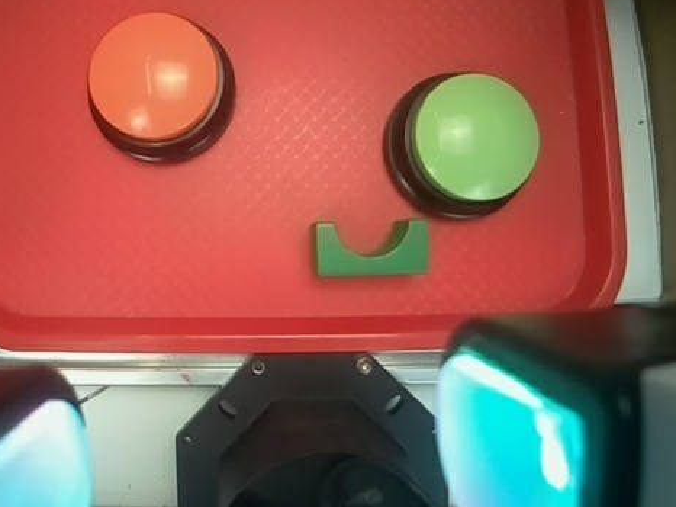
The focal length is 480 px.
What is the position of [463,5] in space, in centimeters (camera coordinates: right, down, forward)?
(8.2, -15.9, 30.6)

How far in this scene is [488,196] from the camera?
0.270 m

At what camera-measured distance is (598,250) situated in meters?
0.312

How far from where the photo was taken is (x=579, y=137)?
316mm

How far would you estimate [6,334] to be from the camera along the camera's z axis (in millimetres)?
248

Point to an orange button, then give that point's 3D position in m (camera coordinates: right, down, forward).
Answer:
[157, 77], at (-0.096, -0.095, 0.243)

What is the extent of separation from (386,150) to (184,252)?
135mm

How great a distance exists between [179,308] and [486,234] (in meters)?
0.193

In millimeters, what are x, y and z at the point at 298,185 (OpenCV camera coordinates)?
(-24, -41, 290)

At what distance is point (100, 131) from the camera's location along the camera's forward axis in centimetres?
25.7

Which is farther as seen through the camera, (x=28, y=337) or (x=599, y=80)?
(x=599, y=80)

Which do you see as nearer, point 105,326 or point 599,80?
point 105,326

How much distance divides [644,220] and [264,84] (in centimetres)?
26.4

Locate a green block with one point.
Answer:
(370, 252)

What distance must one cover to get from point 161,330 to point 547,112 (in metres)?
0.274

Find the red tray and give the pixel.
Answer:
[280, 304]

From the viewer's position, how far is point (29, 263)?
0.262 metres

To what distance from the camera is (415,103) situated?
0.272m

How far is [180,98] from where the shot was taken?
247 mm

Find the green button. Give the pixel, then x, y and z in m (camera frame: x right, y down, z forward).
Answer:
(472,137), at (0.074, -0.063, 0.268)
